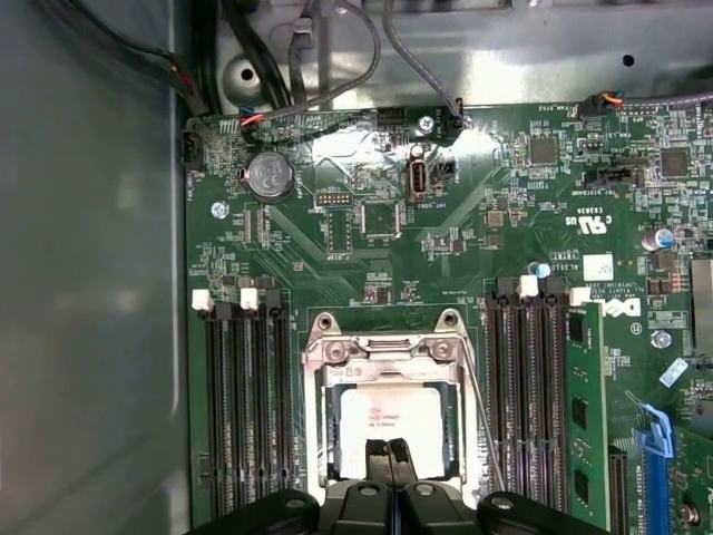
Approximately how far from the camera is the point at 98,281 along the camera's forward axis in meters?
0.140

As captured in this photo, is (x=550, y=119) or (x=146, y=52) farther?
(x=550, y=119)

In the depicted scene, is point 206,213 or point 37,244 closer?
point 37,244

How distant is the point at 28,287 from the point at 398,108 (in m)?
0.152

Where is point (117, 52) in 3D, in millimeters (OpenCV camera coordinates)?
(-75, -69, 137)

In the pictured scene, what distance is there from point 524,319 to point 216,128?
162 mm

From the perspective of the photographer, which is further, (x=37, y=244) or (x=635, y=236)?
(x=635, y=236)

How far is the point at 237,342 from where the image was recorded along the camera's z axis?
7.65 inches

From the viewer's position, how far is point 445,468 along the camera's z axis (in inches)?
7.45

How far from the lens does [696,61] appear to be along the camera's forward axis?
0.687 feet

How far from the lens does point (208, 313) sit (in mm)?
185

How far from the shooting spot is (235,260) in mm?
200

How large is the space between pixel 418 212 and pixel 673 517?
165 millimetres

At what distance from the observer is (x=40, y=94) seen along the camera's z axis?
0.383 ft

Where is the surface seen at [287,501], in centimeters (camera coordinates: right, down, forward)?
(-1.6, 5.6, 10.7)

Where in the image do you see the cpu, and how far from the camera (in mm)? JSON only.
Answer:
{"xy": [379, 411], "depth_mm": 188}

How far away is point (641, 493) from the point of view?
0.628 ft

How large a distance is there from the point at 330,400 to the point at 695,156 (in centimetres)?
19.6
